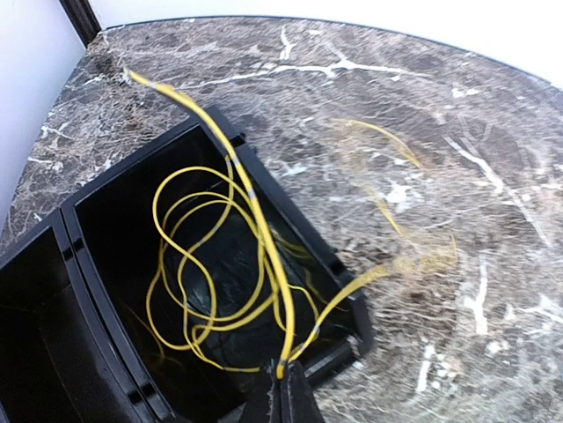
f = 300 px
Of the spot at (493, 167) and the spot at (469, 23), which lies nearer to the camera? Tell me briefly. Should be the spot at (493, 167).
How long would a straight line from the spot at (166, 263) to the spot at (237, 56) be? In cm, please. A rough figure will do. Tell me briefly. Just about 23 cm.
How far back from the lens is the spot at (237, 56)? In cm, please. A rough figure will do. Tell me briefly. It's roughly 31 cm from the lens.
how far apart the spot at (493, 167) and the spot at (361, 29)
In cm, please. A rough figure will do. Tell me briefly. Approximately 23 cm.
Please compare the spot at (46, 293) and the spot at (468, 224) and say which is nearer to the camera. Tell me briefly. The spot at (46, 293) is the nearer one.
